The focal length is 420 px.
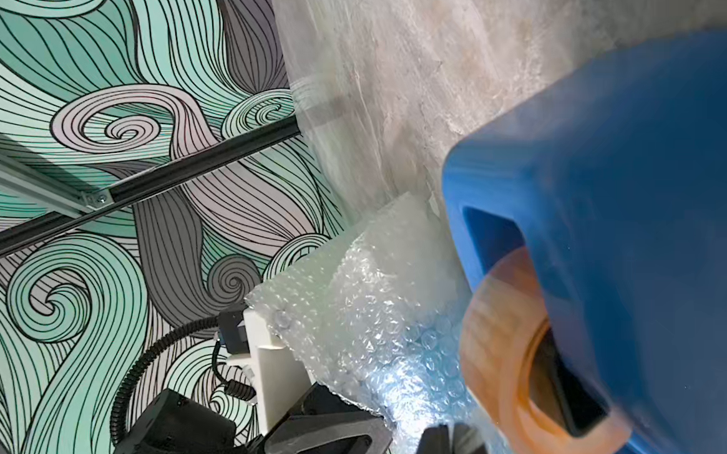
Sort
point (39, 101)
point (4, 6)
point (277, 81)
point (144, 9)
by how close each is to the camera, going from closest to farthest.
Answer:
1. point (4, 6)
2. point (144, 9)
3. point (39, 101)
4. point (277, 81)

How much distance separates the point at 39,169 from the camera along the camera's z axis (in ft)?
2.292

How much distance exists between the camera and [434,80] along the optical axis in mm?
186

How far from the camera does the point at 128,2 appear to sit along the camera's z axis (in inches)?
19.68

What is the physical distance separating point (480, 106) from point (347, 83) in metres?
0.195

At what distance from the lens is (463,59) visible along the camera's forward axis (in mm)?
155

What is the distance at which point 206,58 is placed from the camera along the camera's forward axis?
62.2 centimetres

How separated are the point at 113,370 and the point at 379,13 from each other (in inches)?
30.50

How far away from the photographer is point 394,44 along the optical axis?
0.212 meters

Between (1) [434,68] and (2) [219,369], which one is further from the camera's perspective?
(2) [219,369]

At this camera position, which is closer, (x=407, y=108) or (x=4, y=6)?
(x=407, y=108)

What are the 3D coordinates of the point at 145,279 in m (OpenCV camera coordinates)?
(-0.366, 0.083, 0.820)

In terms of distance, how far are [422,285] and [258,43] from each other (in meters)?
0.515

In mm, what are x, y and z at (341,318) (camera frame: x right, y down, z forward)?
(-10, 47, 243)

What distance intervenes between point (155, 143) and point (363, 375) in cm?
65.3

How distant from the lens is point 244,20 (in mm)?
581

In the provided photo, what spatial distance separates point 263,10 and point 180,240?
43.1cm

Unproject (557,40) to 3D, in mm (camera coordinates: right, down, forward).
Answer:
(53, -47, 105)

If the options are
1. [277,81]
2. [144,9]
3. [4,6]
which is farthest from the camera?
[277,81]

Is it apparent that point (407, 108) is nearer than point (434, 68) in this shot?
No

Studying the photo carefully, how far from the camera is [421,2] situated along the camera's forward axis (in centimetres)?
16.8

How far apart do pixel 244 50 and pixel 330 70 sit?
319 mm

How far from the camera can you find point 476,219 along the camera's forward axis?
0.289 ft
